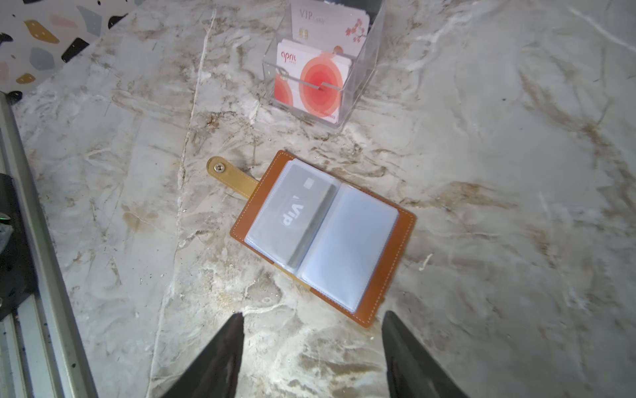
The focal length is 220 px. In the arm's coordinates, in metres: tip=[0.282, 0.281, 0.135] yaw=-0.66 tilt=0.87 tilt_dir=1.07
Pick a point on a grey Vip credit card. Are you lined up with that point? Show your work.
Grey Vip credit card: pixel (283, 230)
Going straight down, the gripper lands at: (334, 308)
Offset right in the picture ≈ -0.046 m
Offset up in the picture ≈ 0.066 m
Picture right, in the arm's axes = (cos(yaw), sin(yaw)) = (cos(-0.66), sin(-0.66)) = (0.790, -0.613)
Picture up, in the arm's axes = (-sin(yaw), cos(yaw)) = (0.613, 0.790)
Move = offset right × picture right + offset up × picture up = -0.046 × (0.790, -0.613) + 0.066 × (0.613, 0.790) = (0.004, 0.080) m
New position = tip + move = (0.282, 0.281) + (0.004, 0.080) = (0.286, 0.361) m
Distance to move = √(0.004² + 0.080²) = 0.080 m
Lined up (within 0.02 m)? 0.080 ≥ 0.02, so no
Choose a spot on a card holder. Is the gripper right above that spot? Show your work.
Card holder: pixel (334, 242)
Going straight down, the gripper lands at: (334, 308)
Offset right in the picture ≈ 0.004 m
Offset up in the picture ≈ 0.052 m
Picture right, in the arm's axes = (cos(yaw), sin(yaw)) = (cos(-0.66), sin(-0.66)) = (0.790, -0.613)
Picture up, in the arm's axes = (-sin(yaw), cos(yaw)) = (0.613, 0.790)
Move = offset right × picture right + offset up × picture up = 0.004 × (0.790, -0.613) + 0.052 × (0.613, 0.790) = (0.035, 0.039) m
New position = tip + move = (0.282, 0.281) + (0.035, 0.039) = (0.317, 0.320) m
Distance to move = √(0.035² + 0.039²) = 0.052 m
Lined up (within 0.02 m)? 0.052 ≥ 0.02, so no
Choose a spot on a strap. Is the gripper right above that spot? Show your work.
Strap: pixel (222, 169)
Going straight down, the gripper lands at: (334, 308)
Offset right in the picture ≈ -0.111 m
Offset up in the picture ≈ 0.127 m
Picture right, in the arm's axes = (cos(yaw), sin(yaw)) = (cos(-0.66), sin(-0.66)) = (0.790, -0.613)
Picture up, in the arm's axes = (-sin(yaw), cos(yaw)) = (0.613, 0.790)
Move = offset right × picture right + offset up × picture up = -0.111 × (0.790, -0.613) + 0.127 × (0.613, 0.790) = (-0.010, 0.168) m
New position = tip + move = (0.282, 0.281) + (-0.010, 0.168) = (0.272, 0.449) m
Distance to move = √((-0.010)² + 0.168²) = 0.168 m
Lined up (within 0.02 m)? 0.168 ≥ 0.02, so no
